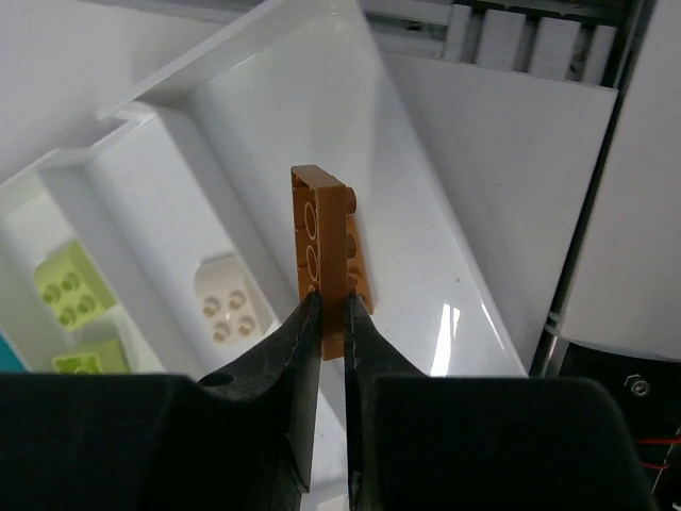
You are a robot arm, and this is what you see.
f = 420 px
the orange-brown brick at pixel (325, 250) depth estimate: 133 millimetres
